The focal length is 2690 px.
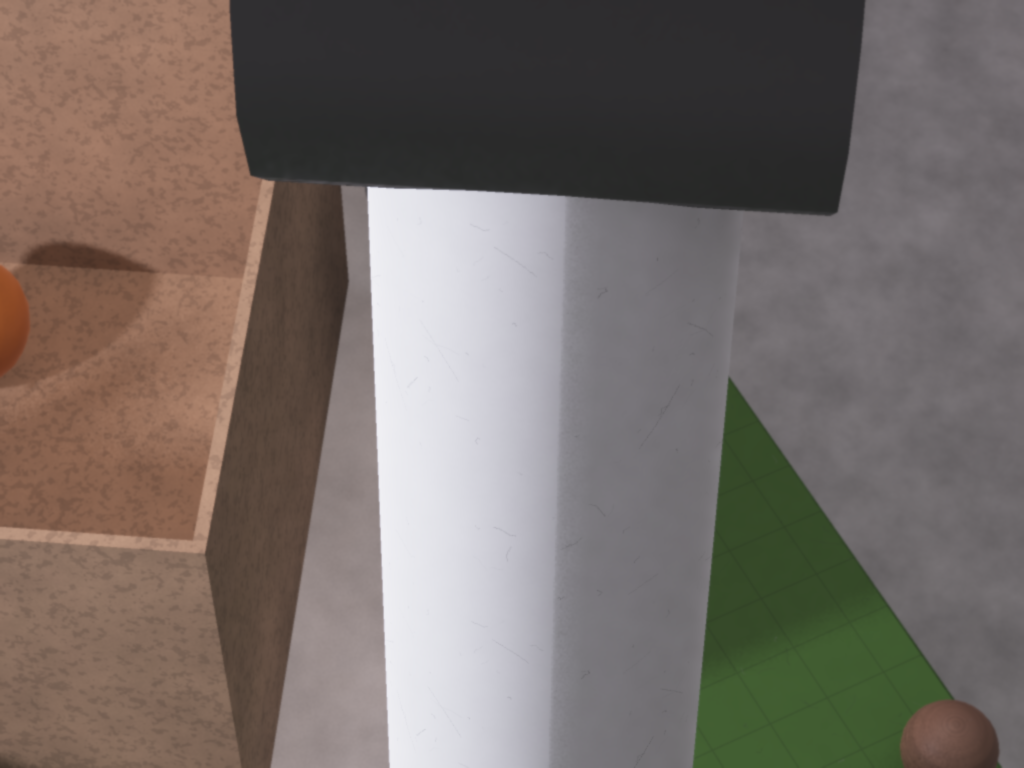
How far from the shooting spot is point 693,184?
424mm

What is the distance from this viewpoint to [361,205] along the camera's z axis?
1.29m

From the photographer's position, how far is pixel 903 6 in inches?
95.49

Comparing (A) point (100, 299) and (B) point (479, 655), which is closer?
(B) point (479, 655)

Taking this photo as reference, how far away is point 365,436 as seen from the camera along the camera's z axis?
1.21m

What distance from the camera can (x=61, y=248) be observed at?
1255mm

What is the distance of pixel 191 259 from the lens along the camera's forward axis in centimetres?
125.3

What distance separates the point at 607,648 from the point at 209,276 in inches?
30.18

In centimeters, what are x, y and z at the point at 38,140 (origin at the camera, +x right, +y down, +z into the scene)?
(-21.1, -10.8, 119.5)

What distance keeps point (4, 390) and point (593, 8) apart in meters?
0.86

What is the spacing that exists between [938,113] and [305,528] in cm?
130.2

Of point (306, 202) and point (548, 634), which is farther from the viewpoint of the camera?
point (306, 202)

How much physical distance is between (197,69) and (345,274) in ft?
0.46

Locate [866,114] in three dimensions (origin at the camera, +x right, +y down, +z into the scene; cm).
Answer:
(31.0, -23.5, 234.6)

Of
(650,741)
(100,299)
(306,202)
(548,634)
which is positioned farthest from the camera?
(100,299)

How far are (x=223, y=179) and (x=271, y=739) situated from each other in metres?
0.26

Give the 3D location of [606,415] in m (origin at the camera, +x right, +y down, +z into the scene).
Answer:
(0.017, 0.006, 0.473)

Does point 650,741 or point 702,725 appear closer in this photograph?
point 650,741

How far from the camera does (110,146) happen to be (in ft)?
3.92

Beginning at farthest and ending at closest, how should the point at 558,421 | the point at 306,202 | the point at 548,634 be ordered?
the point at 306,202
the point at 548,634
the point at 558,421

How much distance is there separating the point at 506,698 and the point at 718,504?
66.7 centimetres

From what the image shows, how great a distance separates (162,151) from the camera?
1194 mm

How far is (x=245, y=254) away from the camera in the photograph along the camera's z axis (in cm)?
124.6
